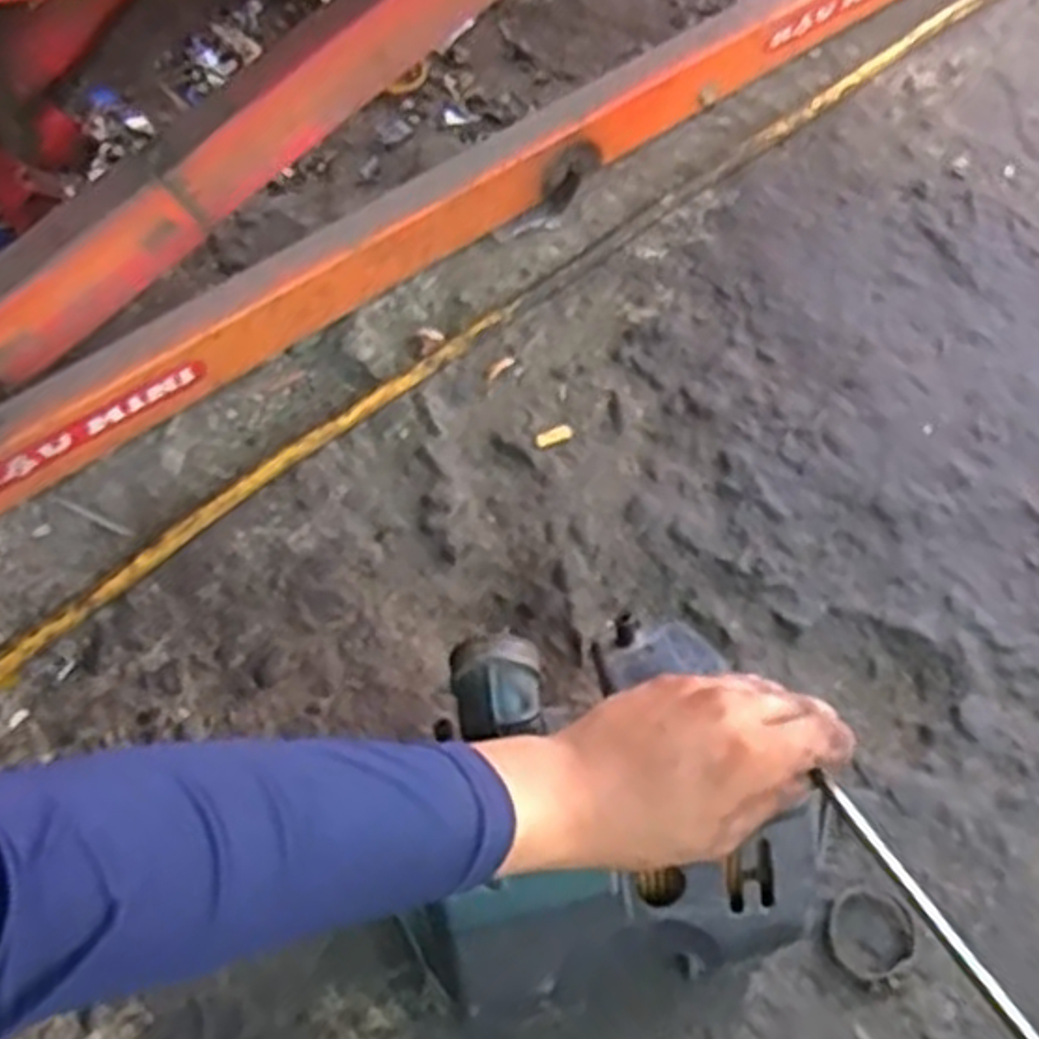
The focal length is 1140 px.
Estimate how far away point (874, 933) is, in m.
0.625
